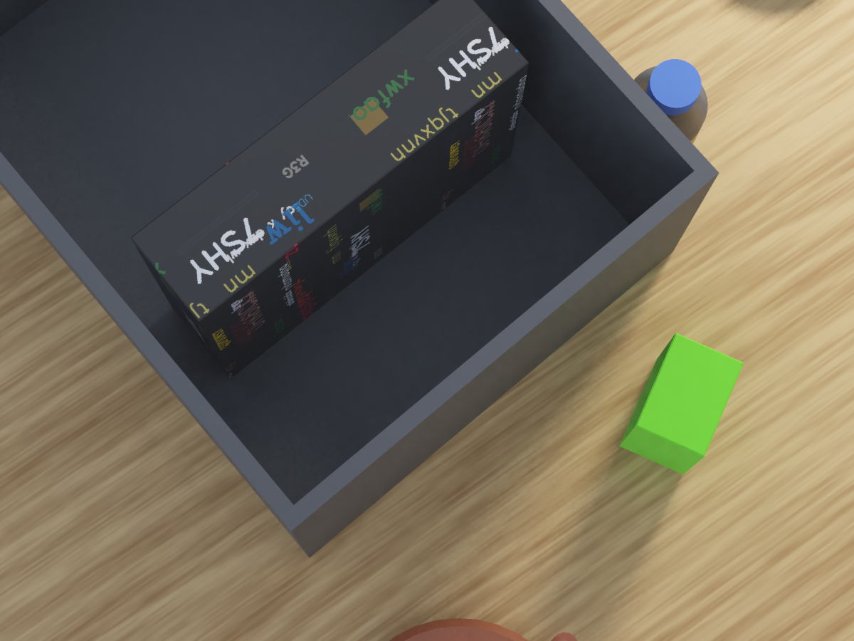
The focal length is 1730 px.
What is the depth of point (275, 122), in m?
1.12
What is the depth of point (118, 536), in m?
1.06
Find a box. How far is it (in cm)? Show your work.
Pixel: (681, 404)
Edges: (644, 388), (719, 420)
Size in pixels = sqrt((719 - 644)^2 + (420 - 388)^2) = 82 px
Physical size ≈ 4.8 cm
Depth = focal length * physical size / size in pixels = 1730 * 4.8 / 82 = 101.3 cm
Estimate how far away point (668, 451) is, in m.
1.03
